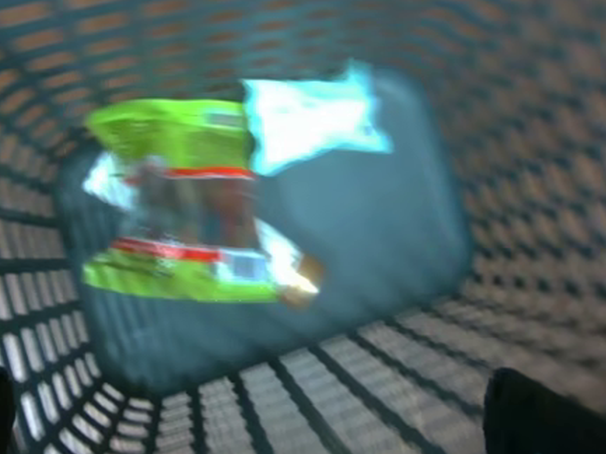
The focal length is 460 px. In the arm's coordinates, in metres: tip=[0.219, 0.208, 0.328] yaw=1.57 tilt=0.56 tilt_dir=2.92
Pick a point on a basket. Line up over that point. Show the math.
Basket: at (496, 240)
Going straight down, the gripper lands at: (192, 302)
Gap right in the picture ≈ 0.260 m
Gap up in the picture ≈ 0.058 m
Picture right, in the arm's axes = (cos(yaw), sin(yaw)) = (cos(1.57), sin(1.57)) = (0.001, 1.000)
Picture up, in the arm's axes = (-sin(yaw), cos(yaw)) = (-1.000, 0.001)
Move = gap right × picture right + gap up × picture up = 0.260 × (0.001, 1.000) + 0.058 × (-1.000, 0.001) = (-0.058, 0.260) m
Goal = tip + move = (0.219, 0.208) + (-0.058, 0.260) = (0.161, 0.468) m
Length of the move = √((-0.058)² + 0.260²) = 0.266 m
Lined up to begin with (within 0.02 m)? 0.266 ≥ 0.02, so no
